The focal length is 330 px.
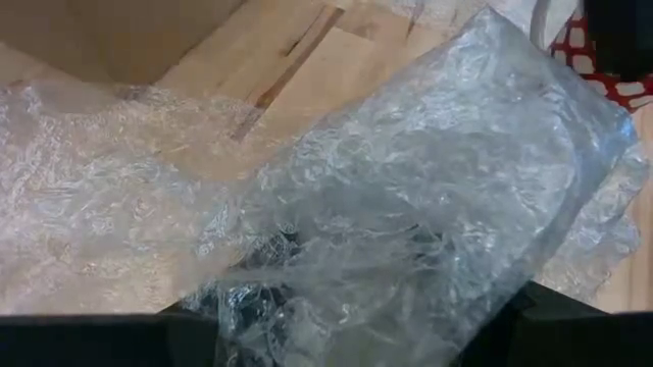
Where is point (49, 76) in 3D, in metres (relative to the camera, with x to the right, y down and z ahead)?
(-0.213, -0.084, 0.249)

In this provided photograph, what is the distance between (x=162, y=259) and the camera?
0.20m

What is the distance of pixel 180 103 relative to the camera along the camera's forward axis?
0.817 ft

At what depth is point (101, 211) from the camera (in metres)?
0.20

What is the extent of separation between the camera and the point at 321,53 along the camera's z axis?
0.940 ft

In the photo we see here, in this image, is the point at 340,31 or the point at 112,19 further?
the point at 340,31

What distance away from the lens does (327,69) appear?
0.914 feet

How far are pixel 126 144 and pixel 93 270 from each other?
0.09 metres

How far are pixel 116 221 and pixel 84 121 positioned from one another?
0.285 ft

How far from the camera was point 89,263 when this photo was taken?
7.50 inches

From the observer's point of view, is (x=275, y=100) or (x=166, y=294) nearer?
(x=166, y=294)

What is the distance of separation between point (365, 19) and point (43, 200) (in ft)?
0.96

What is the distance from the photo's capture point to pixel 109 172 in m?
0.22

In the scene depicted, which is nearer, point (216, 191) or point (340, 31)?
point (216, 191)

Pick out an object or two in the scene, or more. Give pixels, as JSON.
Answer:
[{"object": "wrap", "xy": [409, 204]}]

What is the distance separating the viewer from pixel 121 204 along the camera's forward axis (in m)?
0.21

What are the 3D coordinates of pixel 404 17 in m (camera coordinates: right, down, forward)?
(0.073, -0.164, 0.319)

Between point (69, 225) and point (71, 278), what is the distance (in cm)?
3.3
